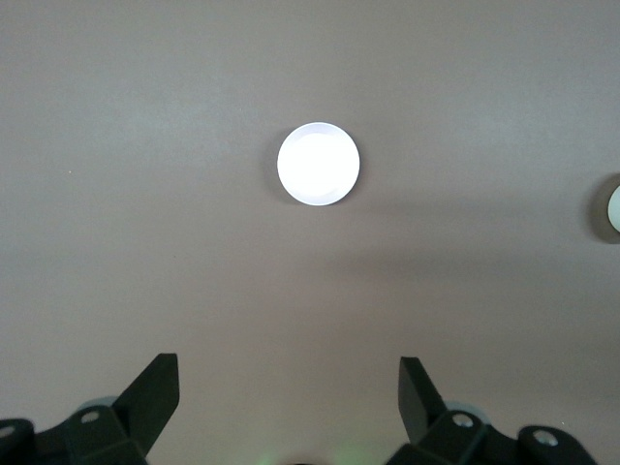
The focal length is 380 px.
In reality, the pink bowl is 0.127 metres wide.
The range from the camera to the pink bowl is 0.585 metres.
